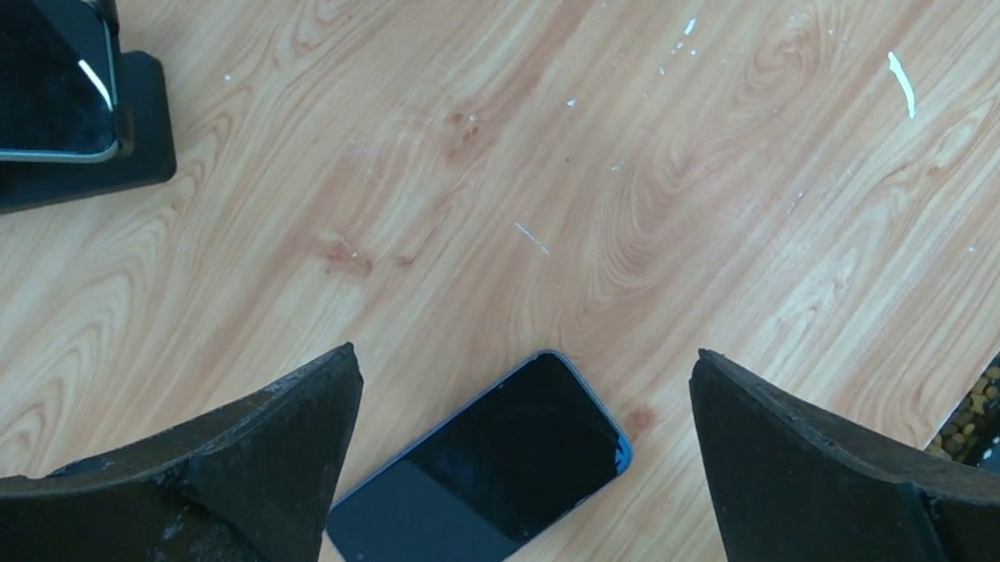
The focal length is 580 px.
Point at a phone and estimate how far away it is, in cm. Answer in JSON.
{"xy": [482, 498], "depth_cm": 27.9}
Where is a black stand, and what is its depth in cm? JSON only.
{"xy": [69, 180], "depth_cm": 30.3}
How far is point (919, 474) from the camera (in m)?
0.074
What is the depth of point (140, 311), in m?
0.304
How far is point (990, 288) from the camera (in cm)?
27.2
